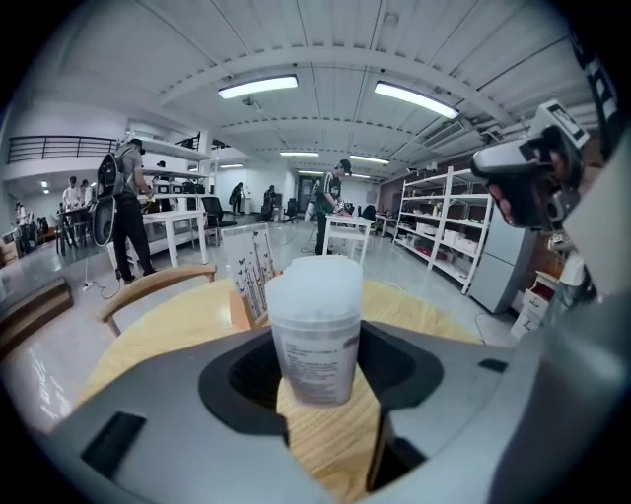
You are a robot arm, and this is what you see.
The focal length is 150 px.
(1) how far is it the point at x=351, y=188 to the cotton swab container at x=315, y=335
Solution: Looks like 5.9 metres.
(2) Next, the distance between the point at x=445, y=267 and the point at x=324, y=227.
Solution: About 2.3 metres.
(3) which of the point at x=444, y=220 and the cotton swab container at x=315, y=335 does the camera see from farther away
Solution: The point at x=444, y=220 sits farther back.
